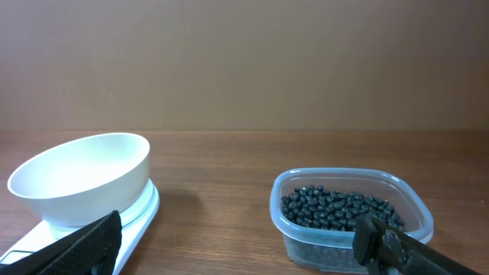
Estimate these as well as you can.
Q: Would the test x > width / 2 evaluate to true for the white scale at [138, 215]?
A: no
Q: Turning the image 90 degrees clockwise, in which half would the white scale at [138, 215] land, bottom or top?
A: top
